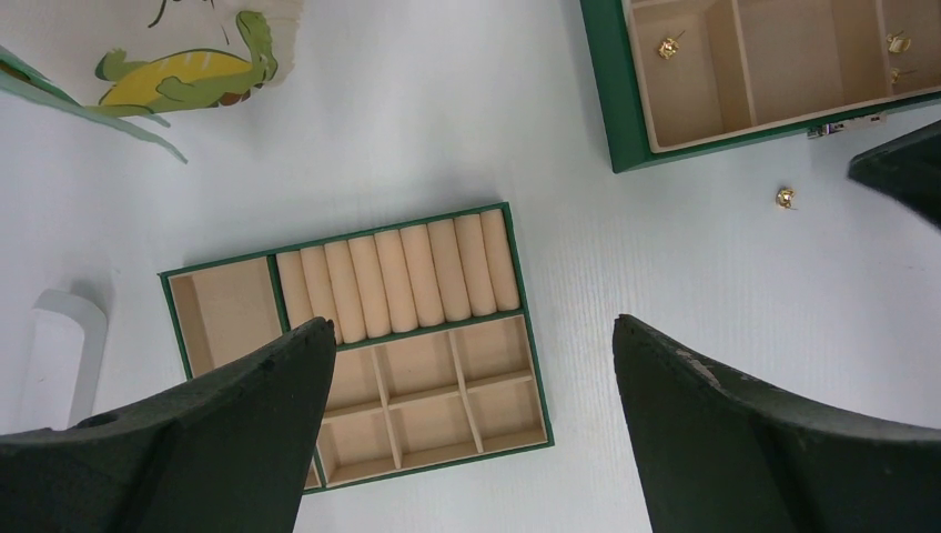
1. how far sideways is the green jewelry box seen at x=603, y=89 from the tool tip
[A] left by 0.08 m [B] right by 0.08 m
[B]
2. Work out how far the green jewelry box seen at x=603, y=89 is from the camera's viewpoint.
[A] 0.86 m [B] 0.29 m [C] 0.50 m
[B]
